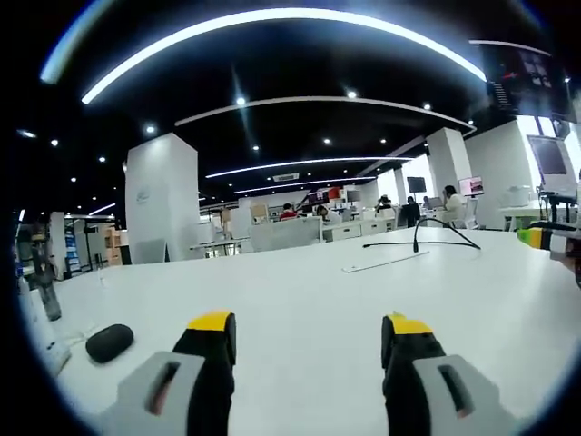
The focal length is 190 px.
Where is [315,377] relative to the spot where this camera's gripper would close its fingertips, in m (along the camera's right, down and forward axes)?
(0.014, 0.106, 0.024)

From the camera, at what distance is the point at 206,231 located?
7.879ft

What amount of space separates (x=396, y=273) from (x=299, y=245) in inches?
36.42

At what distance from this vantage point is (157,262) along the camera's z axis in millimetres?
1028

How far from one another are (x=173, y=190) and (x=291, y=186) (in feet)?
11.784

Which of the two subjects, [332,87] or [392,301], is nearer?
[392,301]

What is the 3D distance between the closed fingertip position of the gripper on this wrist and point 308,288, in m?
0.310

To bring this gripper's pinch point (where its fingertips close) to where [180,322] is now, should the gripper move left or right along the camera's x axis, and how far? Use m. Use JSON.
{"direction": "left", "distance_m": 0.229}

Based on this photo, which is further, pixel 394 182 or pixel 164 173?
pixel 394 182

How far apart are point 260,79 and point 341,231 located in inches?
93.12

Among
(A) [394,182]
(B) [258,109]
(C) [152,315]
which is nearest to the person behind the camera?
(C) [152,315]

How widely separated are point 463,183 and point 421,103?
1847 millimetres

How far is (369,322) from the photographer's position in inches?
9.38

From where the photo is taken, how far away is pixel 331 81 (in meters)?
2.219

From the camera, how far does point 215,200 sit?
5200 millimetres

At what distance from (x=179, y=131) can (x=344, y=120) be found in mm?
3259

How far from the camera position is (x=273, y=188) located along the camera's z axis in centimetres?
540.0

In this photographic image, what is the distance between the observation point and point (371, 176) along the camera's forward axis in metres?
5.622

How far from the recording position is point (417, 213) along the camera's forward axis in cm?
226.2

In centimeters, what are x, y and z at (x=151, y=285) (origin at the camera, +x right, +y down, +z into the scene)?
(-54.4, 22.3, 49.4)

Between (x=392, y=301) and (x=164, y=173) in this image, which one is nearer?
(x=392, y=301)

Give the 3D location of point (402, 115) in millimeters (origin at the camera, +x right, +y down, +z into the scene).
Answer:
(2116, -2294, 3236)

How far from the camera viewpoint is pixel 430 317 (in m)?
0.201

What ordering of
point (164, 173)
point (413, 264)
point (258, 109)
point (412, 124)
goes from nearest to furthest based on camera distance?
point (413, 264) < point (164, 173) < point (258, 109) < point (412, 124)

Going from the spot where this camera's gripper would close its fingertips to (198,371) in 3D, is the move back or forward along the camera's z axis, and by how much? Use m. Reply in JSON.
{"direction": "back", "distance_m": 0.072}

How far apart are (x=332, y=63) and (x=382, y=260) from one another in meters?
2.544

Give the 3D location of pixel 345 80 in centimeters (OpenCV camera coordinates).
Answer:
(61.3, -209.6, 219.8)
